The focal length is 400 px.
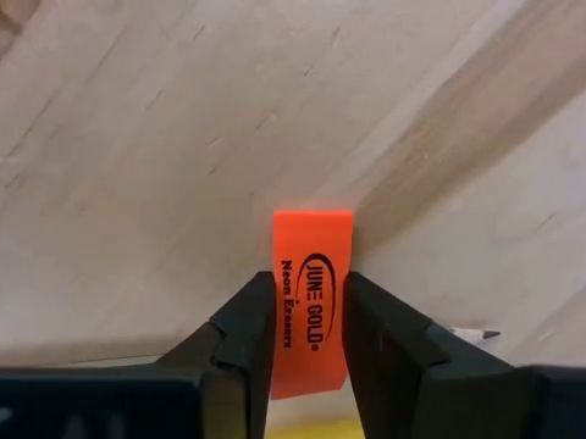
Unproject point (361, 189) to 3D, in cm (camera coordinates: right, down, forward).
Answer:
(1.8, -0.8, 10.7)

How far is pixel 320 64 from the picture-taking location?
0.094 metres

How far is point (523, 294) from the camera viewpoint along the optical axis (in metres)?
0.129

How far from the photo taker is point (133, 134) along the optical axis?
91mm

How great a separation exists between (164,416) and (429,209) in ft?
0.311

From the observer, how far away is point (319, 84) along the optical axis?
0.315ft

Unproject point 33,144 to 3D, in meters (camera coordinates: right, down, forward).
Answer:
(-0.060, -0.017, 0.088)

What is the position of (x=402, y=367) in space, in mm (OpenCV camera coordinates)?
(18, 25, 67)

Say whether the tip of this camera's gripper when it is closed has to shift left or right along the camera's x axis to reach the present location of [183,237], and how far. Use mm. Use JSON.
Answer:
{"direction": "left", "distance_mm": 34}

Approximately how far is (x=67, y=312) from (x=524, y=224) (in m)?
0.133

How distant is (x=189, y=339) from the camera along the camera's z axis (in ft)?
0.217

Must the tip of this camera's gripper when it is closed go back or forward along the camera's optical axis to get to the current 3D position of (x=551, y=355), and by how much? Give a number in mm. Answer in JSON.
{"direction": "forward", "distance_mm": 31}

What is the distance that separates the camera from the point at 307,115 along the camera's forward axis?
0.098 meters

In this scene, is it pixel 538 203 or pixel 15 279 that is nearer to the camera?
pixel 15 279

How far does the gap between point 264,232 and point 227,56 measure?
1.73 inches

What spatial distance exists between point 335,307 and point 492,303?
0.061 meters

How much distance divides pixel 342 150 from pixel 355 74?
19mm

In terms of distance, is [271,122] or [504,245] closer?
[271,122]

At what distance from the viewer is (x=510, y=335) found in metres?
0.134

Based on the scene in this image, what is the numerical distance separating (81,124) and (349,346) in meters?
0.081

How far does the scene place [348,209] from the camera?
0.108m

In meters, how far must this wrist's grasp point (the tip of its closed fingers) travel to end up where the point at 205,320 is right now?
0.031

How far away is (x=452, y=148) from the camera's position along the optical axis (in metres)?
0.108

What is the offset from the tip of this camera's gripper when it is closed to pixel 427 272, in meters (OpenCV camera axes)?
(0.035, -0.004, 0.010)

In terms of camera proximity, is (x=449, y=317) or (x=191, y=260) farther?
(x=449, y=317)
